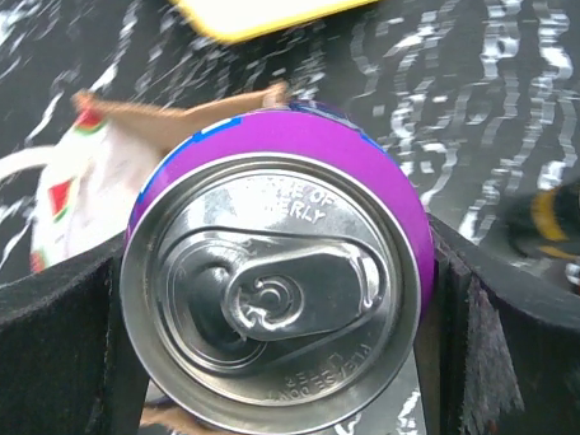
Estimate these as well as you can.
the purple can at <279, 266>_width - 2.5in
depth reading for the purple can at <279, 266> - 3.6in
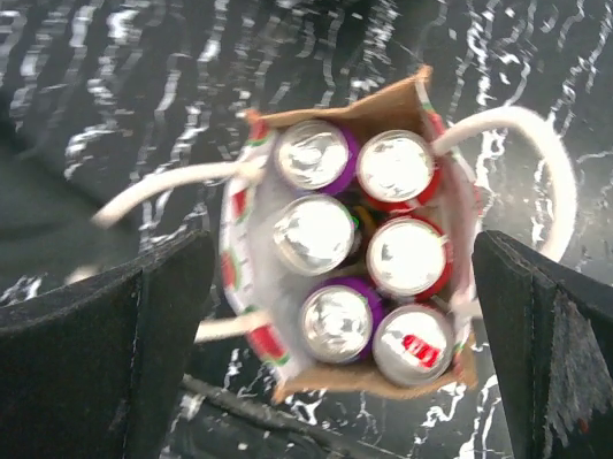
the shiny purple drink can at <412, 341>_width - 2.1in
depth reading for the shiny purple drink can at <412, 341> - 11.8in
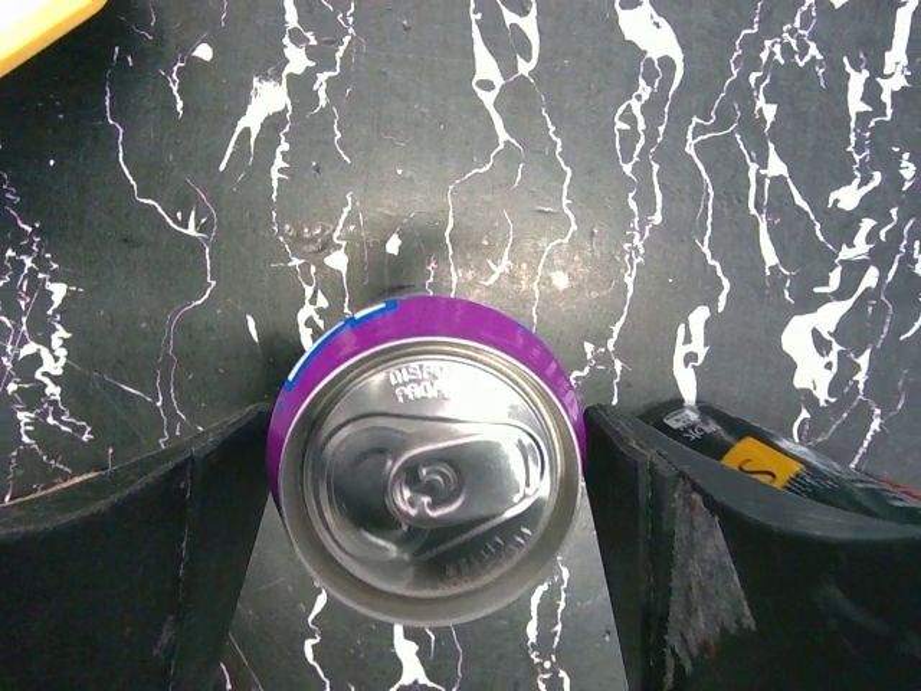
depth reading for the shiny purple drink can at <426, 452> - 4.0in
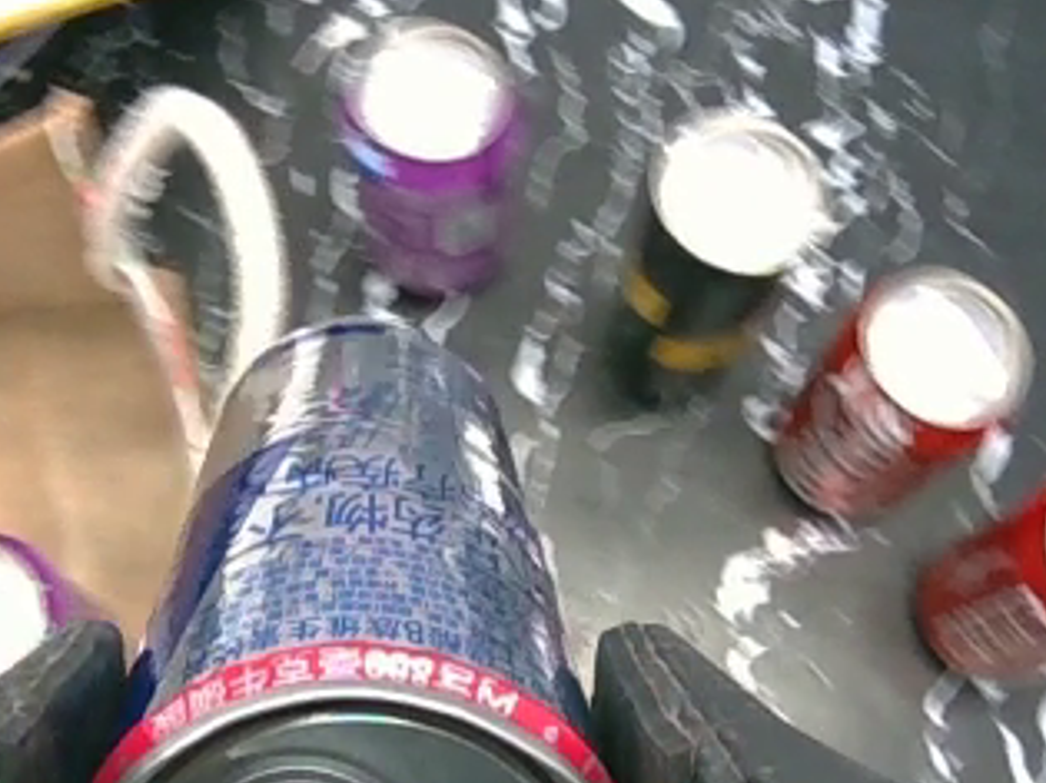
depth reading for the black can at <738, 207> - 16.2in
